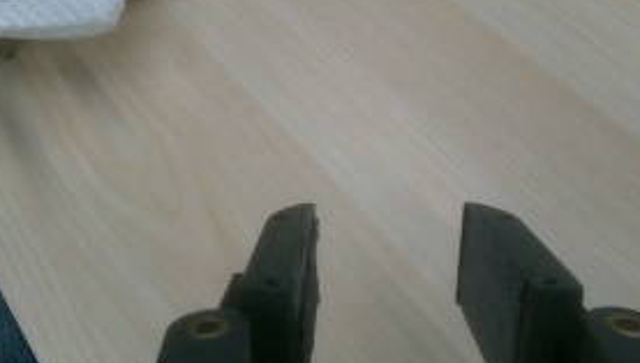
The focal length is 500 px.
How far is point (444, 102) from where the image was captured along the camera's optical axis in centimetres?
17.0

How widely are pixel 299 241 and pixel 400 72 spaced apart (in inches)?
4.27

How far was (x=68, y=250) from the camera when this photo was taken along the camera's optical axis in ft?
0.566

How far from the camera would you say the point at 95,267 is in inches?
6.58

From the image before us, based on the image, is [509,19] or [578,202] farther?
[509,19]

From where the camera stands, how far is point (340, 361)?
141 millimetres

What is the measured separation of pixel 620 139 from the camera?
0.152 meters

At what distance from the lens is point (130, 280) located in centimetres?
16.2

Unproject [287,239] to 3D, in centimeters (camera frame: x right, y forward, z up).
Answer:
(-0.6, 8.8, -1.0)

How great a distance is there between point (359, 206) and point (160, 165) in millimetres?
75

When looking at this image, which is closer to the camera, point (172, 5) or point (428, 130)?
point (428, 130)

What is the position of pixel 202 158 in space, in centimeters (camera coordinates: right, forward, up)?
(-4.1, 18.1, 0.8)

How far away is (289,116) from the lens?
0.588 ft

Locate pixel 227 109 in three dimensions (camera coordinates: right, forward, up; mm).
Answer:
(-33, 187, 26)

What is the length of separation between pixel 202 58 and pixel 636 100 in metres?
0.154

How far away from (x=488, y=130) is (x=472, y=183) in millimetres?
20

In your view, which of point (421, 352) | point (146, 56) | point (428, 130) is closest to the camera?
point (421, 352)

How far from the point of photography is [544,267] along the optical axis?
0.242ft

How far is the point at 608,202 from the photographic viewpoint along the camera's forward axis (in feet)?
0.476

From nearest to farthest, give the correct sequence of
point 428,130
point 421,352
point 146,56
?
point 421,352 → point 428,130 → point 146,56

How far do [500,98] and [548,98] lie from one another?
0.015 meters

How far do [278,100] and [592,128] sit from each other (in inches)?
4.15
